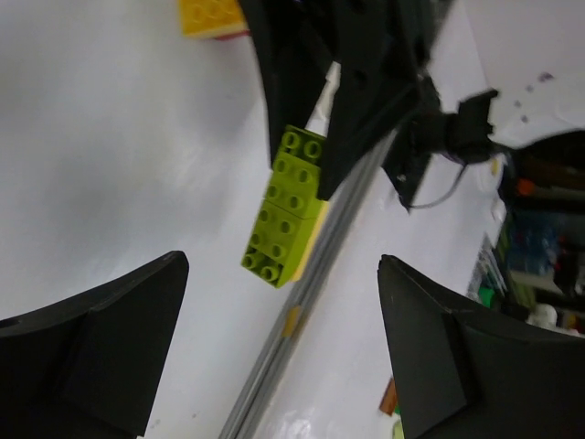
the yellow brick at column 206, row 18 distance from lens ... 28.6 centimetres
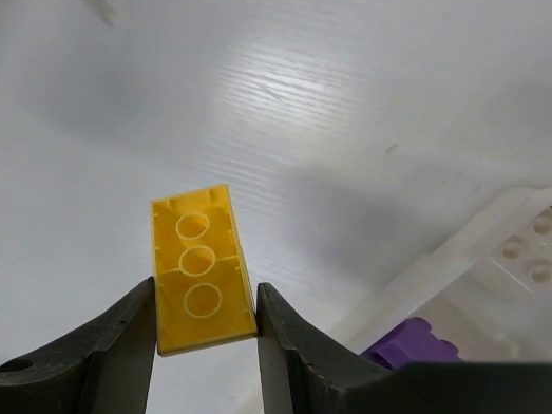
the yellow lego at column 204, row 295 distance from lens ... 13.3 centimetres
